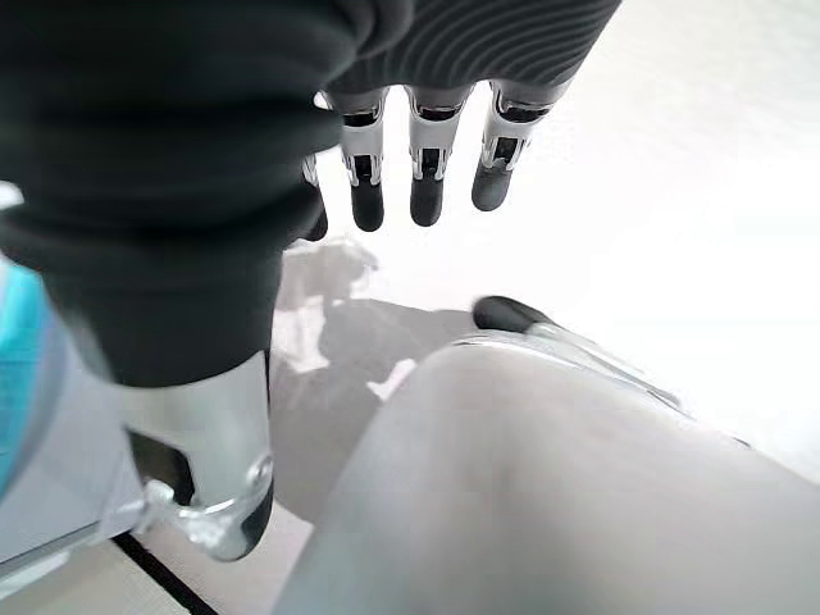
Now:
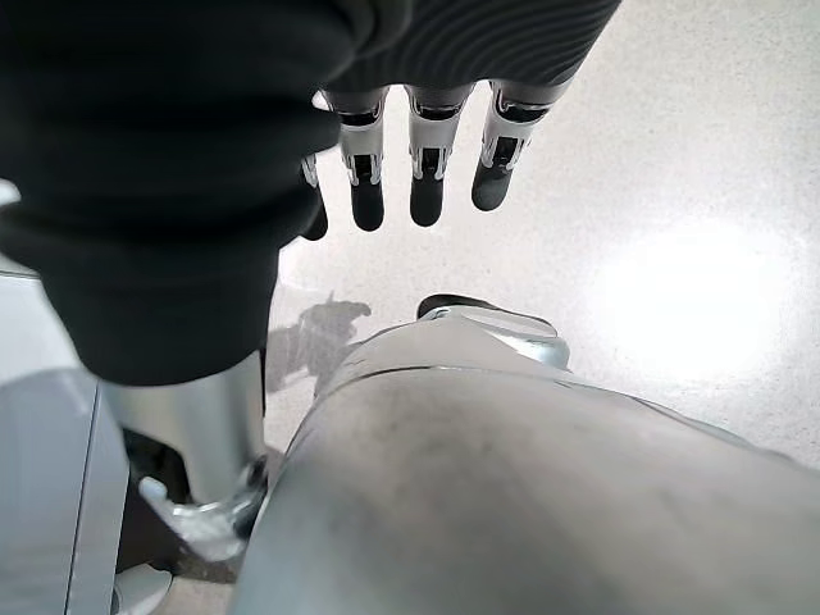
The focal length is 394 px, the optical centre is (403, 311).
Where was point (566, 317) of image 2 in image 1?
[622, 343]
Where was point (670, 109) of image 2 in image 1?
[796, 153]
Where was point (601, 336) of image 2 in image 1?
[652, 370]
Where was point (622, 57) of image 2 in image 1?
[759, 83]
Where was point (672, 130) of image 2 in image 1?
[790, 176]
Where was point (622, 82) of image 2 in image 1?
[751, 111]
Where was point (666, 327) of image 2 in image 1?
[722, 377]
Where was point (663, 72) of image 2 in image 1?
[799, 111]
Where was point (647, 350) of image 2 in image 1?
[695, 395]
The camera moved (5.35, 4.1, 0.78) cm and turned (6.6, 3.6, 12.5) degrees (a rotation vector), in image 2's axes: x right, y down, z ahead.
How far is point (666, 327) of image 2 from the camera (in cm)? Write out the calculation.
Same point in image 1: (722, 377)
Lens distortion: small
Without the rotation = (722, 377) rotated by (-6.6, -3.6, -12.5) degrees = (699, 353)
Shift in x = 699 - 666 = 33 px
Pixels from centre = 699 - 403 = 296 px
Depth = (focal length * move right - pixels from centre * move ahead) / shift = (394 * 5.35 - 296 * 0.78) / 33 = (2107.9 - 230.88) / 33 = 1877.02 / 33 = 56.9 cm
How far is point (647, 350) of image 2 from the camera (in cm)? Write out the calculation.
Same point in image 1: (695, 395)
Lens distortion: small
Without the rotation = (695, 395) rotated by (-6.6, -3.6, -12.5) degrees = (680, 377)
Shift in x = 680 - 647 = 33 px
Pixels from centre = 680 - 403 = 277 px
Depth = (focal length * move right - pixels from centre * move ahead) / shift = (394 * 5.35 - 277 * 0.78) / 33 = (2107.9 - 216.06) / 33 = 1891.84 / 33 = 57.3 cm
